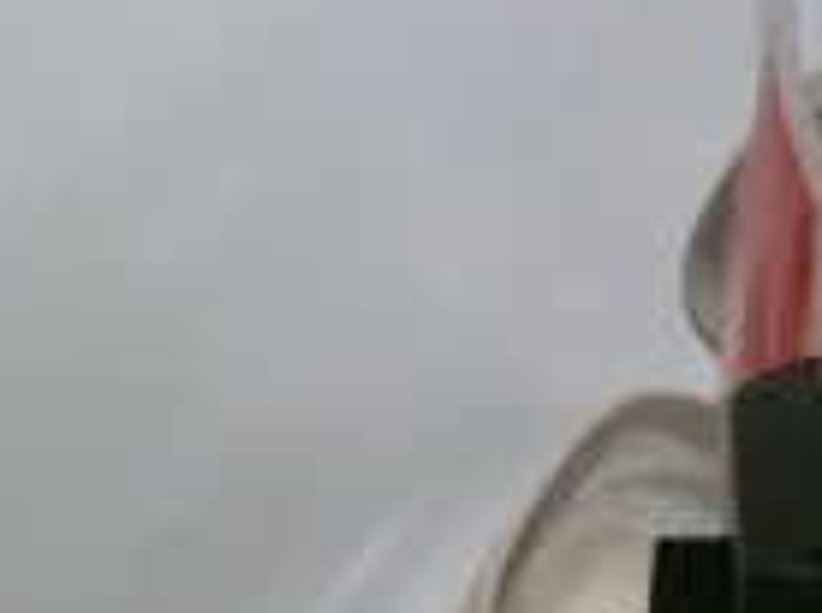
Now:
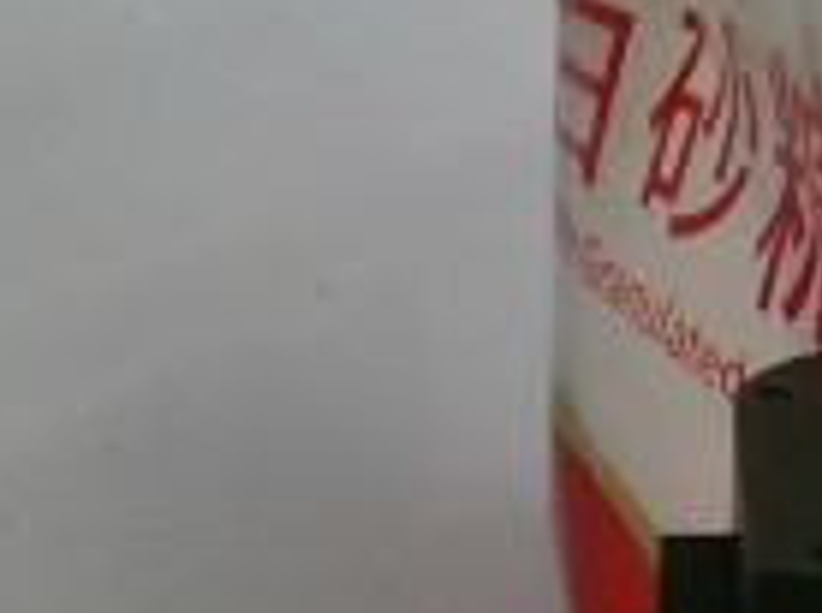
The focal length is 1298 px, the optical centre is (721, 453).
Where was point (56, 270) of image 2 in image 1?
out of view
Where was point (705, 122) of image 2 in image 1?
out of view
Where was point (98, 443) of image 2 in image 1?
out of view
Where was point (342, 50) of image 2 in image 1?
out of view
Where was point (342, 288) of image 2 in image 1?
out of view
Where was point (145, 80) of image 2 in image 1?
out of view
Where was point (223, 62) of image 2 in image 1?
out of view
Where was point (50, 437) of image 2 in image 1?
out of view
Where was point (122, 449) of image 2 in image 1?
out of view
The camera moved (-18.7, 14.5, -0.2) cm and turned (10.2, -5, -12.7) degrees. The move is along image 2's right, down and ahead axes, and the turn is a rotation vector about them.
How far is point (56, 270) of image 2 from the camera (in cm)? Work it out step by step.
In image 1: out of view, so can't triangulate
Estimated depth ≈ 20.6 cm
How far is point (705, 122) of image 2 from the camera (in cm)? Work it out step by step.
In image 1: out of view, so can't triangulate
Estimated depth ≈ 12.9 cm
